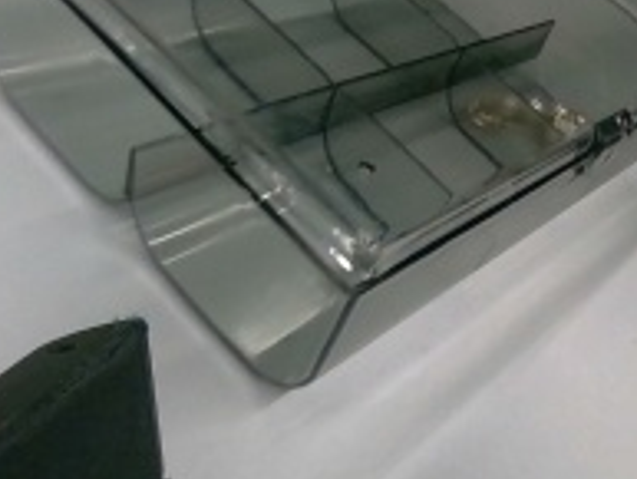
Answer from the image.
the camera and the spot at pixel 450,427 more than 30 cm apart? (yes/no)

no

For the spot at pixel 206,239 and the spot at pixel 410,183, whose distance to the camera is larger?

the spot at pixel 410,183

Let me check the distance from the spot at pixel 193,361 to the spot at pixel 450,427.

approximately 6.0 cm

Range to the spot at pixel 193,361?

approximately 15.9 cm

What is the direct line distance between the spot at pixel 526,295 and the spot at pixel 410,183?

approximately 4.8 cm

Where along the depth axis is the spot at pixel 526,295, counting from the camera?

approximately 20.2 cm

